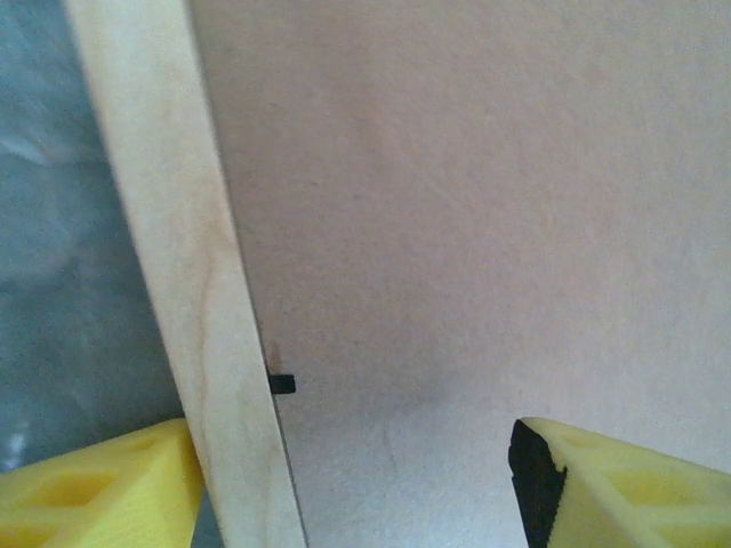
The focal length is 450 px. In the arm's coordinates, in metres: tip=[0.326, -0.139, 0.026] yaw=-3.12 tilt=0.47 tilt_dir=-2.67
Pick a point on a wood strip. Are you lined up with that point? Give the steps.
Wood strip: pixel (135, 42)
Spot straight below the gripper: (340, 407)
Offset right in the image ≈ -0.033 m
Offset up in the image ≈ 0.073 m
Image right, in the arm's axes = (cos(yaw), sin(yaw)) = (cos(-3.12), sin(-3.12)) = (-1.000, -0.022)
Image up, in the arm's axes = (-sin(yaw), cos(yaw)) = (0.022, -1.000)
Move = offset right × image right + offset up × image up = -0.033 × (-1.000, -0.022) + 0.073 × (0.022, -1.000) = (0.035, -0.072) m
Target = tip + move = (0.326, -0.139) + (0.035, -0.072) = (0.361, -0.211) m
Distance to move = √(0.035² + (-0.072)²) = 0.080 m
Lined up (within 0.02 m)? 0.080 ≥ 0.02, so no
